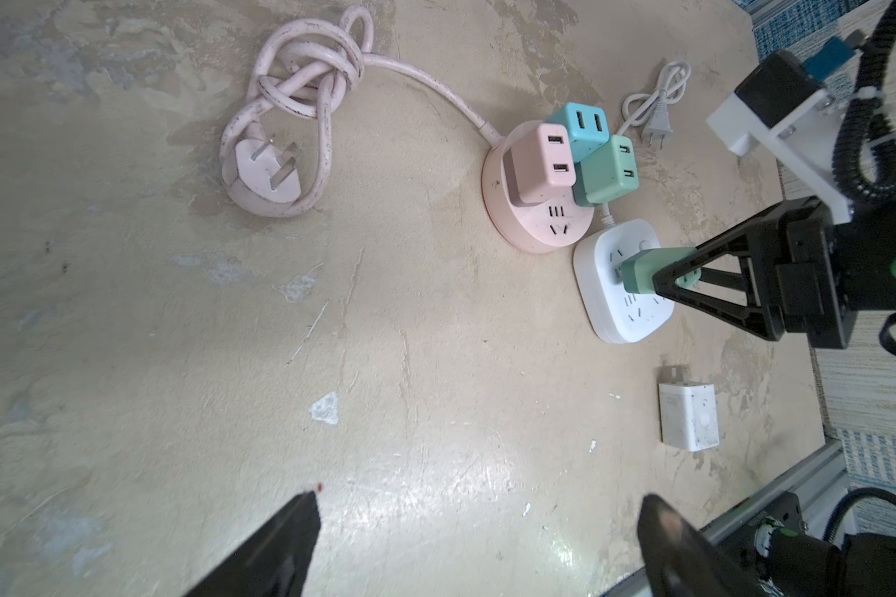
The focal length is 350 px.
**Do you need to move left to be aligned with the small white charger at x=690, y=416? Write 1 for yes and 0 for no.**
0

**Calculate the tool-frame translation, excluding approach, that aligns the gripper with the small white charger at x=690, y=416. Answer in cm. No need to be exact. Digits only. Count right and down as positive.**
[21, 18]

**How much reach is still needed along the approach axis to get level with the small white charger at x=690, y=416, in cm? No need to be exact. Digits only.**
18

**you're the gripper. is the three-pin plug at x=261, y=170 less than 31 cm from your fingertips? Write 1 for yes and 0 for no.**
1

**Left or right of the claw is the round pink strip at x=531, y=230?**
right

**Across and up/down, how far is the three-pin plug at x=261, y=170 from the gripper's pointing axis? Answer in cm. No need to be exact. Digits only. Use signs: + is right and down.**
[-11, -5]

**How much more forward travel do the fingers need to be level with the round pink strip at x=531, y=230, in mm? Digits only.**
194

